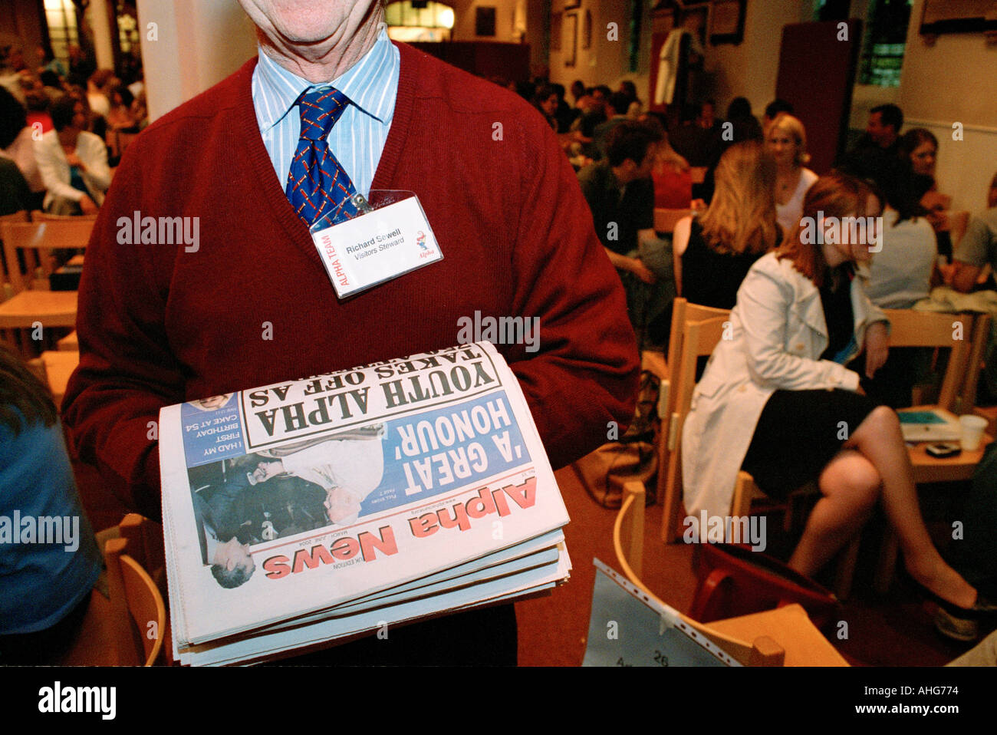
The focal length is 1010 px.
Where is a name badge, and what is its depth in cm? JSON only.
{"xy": [377, 245], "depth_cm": 89.0}
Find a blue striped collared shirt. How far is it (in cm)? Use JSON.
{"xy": [348, 129], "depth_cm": 93.4}
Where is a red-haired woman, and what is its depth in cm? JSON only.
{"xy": [811, 397], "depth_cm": 220.6}
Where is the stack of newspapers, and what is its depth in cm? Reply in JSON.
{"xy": [354, 504], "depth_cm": 74.4}
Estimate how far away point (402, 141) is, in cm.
91.7
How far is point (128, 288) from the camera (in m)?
0.918
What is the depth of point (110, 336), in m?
0.925
